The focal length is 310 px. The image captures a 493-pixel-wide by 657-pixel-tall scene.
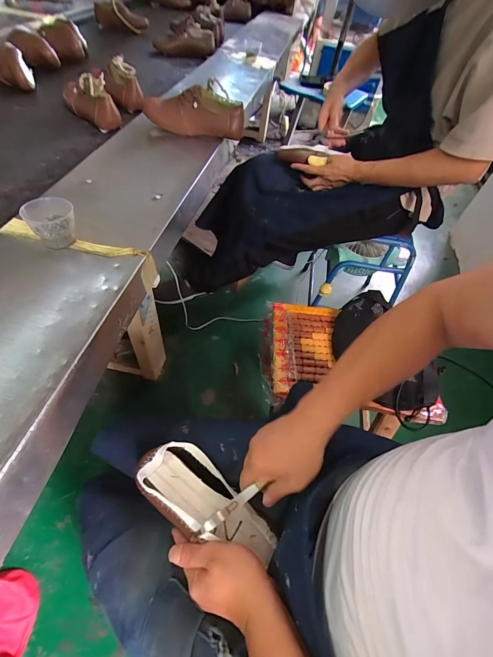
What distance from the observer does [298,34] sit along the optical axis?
181.3cm

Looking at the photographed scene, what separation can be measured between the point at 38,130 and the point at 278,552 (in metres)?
0.942

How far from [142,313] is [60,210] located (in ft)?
1.172

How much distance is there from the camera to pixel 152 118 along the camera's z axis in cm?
72.1

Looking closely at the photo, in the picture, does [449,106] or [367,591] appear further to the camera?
[449,106]

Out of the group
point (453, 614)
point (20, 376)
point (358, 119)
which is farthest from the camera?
point (358, 119)

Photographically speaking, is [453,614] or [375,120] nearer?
[453,614]

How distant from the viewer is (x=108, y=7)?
1316mm

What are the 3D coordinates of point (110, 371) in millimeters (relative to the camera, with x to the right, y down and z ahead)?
(-448, 142, 1015)

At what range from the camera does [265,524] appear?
404 mm

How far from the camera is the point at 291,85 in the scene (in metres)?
1.145

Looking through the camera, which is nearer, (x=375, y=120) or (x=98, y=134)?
(x=98, y=134)

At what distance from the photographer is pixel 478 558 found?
20.7 centimetres

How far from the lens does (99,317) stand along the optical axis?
15.21 inches

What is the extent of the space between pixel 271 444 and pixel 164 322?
83.2cm

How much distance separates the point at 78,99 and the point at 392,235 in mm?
879

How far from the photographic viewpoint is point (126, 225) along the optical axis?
0.519 metres

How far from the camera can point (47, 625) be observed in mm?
674

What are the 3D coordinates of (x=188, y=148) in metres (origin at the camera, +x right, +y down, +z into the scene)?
(-0.129, -0.402, 0.686)

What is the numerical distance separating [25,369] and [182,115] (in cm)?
62.3

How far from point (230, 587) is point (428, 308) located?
1.228ft

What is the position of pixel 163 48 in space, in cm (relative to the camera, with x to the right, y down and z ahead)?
(-31.8, -107.3, 117.9)

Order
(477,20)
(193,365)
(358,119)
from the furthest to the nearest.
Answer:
1. (358,119)
2. (193,365)
3. (477,20)
